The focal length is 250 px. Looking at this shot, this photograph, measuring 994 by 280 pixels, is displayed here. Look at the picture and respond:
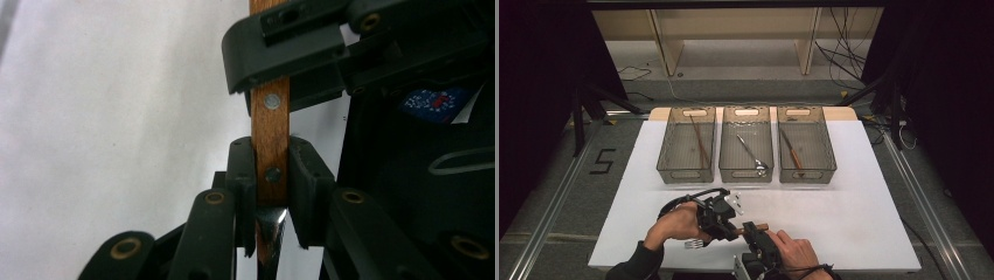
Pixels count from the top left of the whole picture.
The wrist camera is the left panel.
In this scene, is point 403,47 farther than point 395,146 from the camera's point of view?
No

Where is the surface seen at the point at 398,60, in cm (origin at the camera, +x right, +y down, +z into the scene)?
(6.4, -3.3, 10.6)

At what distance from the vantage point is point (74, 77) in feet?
0.50

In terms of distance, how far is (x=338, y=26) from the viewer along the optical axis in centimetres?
7.9

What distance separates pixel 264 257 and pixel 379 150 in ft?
0.55

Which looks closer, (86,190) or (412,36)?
(412,36)

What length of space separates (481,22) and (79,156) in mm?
202

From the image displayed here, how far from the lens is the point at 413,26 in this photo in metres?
0.10

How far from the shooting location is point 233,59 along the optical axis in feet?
0.29

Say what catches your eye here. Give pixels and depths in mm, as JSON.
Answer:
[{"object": "shiny blade", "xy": [271, 224], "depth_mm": 89}, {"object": "wooden riveted handle", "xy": [270, 125], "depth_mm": 84}]

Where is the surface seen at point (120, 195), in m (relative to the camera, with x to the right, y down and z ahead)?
(-0.075, 0.033, 0.150)

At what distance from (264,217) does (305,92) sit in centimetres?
4.8

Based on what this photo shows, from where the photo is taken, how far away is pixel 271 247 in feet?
0.29

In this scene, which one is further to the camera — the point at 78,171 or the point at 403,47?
the point at 78,171

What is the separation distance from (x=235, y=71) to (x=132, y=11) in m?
0.12

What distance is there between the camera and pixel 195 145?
0.521ft

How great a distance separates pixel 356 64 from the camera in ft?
0.38

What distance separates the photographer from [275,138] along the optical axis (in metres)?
0.08
